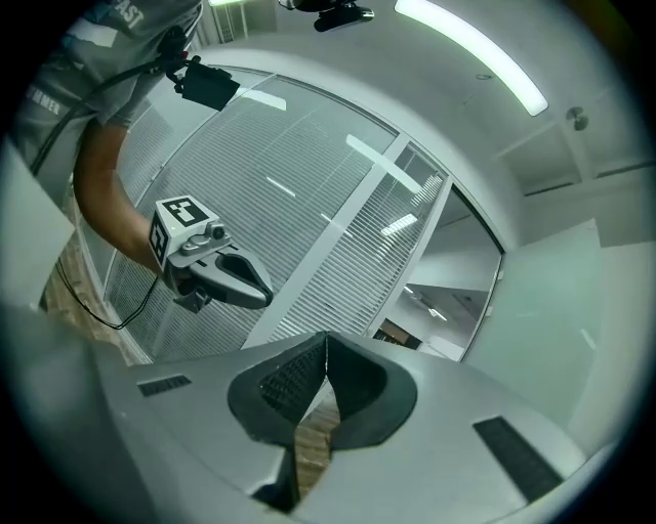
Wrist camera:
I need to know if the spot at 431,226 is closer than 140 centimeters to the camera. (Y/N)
Y
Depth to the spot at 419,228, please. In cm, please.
94.5 centimeters
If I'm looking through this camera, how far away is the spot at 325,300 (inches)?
33.5 inches
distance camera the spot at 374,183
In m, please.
0.890 meters
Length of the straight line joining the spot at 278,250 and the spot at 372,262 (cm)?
54.3 centimeters
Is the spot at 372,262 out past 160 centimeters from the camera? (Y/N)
N
